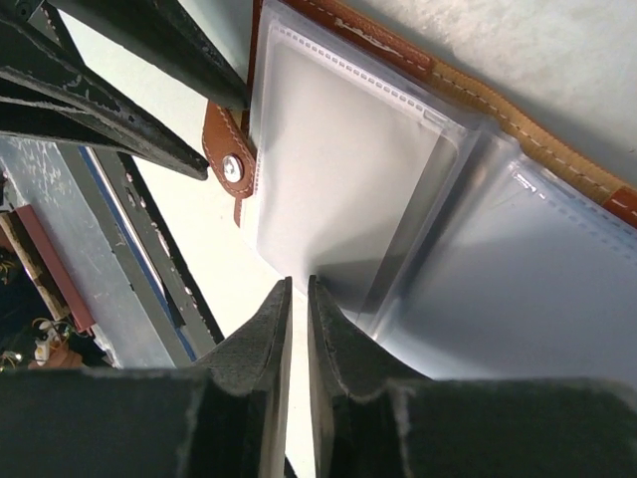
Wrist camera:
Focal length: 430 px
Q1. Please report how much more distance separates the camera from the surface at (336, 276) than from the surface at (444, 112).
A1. 4.9 centimeters

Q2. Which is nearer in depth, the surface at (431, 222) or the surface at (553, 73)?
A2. the surface at (553, 73)

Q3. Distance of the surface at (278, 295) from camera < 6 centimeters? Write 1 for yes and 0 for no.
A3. 0

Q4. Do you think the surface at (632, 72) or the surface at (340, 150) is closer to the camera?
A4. the surface at (632, 72)

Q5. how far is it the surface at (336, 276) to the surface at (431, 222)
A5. 4.3 centimeters

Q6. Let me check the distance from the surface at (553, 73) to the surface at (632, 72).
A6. 1.2 centimeters

